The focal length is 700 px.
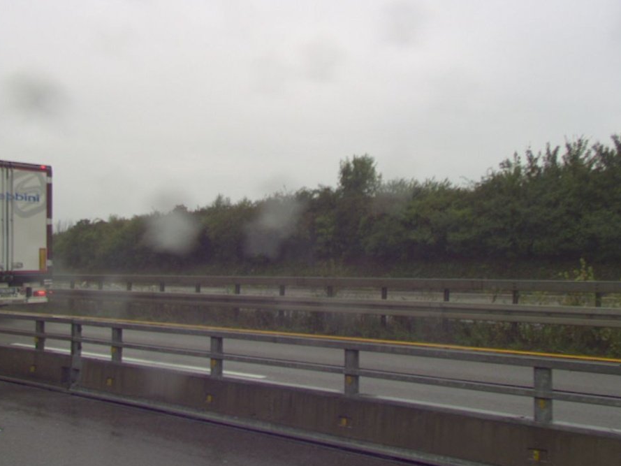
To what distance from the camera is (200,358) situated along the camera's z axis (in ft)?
35.8

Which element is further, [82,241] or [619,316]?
[82,241]

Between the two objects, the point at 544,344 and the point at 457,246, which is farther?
the point at 457,246

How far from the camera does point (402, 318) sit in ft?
44.8

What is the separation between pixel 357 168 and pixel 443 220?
27.6 feet

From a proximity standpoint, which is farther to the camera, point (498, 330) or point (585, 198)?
point (585, 198)

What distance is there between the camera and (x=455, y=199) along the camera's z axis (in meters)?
42.3

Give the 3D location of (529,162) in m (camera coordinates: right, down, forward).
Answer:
(11.68, -3.69, 39.07)

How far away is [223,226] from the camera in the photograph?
1998 inches

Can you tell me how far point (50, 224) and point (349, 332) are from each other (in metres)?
7.47

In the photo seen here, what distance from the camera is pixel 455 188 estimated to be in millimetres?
44337

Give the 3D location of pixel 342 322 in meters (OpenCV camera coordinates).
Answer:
(0.66, 1.84, 14.88)

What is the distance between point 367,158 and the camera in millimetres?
47015

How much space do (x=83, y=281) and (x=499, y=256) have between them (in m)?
27.0

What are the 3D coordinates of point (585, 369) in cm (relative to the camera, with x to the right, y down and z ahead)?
(370, 182, 988)

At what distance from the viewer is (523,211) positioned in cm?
3713

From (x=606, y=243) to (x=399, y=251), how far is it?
11731 mm

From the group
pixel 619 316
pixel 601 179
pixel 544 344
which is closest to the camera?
pixel 619 316

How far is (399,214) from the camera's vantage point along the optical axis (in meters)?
42.6

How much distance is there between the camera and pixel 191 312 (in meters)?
17.6

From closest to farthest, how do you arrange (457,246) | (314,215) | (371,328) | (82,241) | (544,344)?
1. (544,344)
2. (371,328)
3. (82,241)
4. (457,246)
5. (314,215)

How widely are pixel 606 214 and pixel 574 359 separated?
26.0 meters

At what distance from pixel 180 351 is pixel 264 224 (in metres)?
37.6
